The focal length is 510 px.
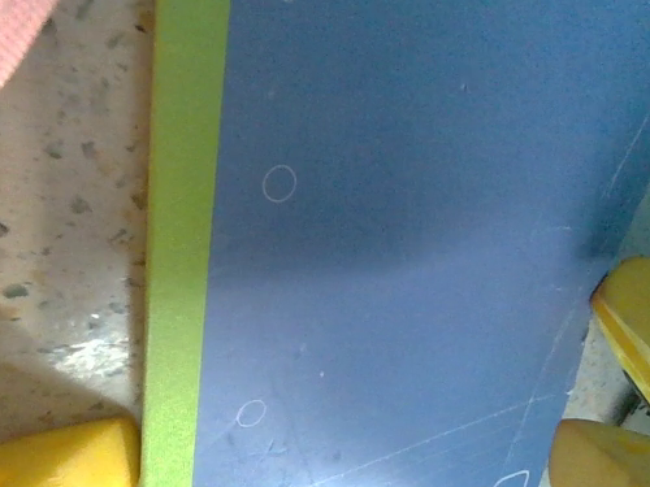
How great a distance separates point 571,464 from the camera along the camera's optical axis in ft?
0.28

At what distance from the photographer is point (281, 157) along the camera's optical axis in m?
0.09

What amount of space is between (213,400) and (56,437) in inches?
1.07

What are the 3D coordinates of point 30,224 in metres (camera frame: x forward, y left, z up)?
(0.071, 0.041, 0.003)

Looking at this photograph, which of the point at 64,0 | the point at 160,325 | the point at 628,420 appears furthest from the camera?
the point at 628,420

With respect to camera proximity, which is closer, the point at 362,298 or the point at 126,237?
the point at 126,237

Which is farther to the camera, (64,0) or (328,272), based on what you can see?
(328,272)

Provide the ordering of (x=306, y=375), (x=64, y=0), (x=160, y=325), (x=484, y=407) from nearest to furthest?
(x=64, y=0), (x=160, y=325), (x=306, y=375), (x=484, y=407)

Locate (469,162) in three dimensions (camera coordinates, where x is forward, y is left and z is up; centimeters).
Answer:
(11.1, -3.2, 1.8)

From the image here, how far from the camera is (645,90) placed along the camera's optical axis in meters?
0.14

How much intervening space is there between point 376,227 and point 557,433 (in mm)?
51

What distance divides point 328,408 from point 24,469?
0.207 feet

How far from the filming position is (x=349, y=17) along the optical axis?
0.272ft

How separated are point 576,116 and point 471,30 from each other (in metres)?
0.05

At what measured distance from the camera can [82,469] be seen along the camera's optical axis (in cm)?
7.7

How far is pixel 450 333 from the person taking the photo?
13.2 cm

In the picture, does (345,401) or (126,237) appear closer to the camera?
(126,237)

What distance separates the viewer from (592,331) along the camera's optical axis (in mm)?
181

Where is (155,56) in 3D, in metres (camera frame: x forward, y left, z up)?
(0.071, 0.023, 0.026)

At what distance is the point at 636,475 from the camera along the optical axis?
67 mm

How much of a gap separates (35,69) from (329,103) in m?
0.04

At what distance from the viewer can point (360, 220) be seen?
10.0 centimetres

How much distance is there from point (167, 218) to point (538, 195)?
95 millimetres
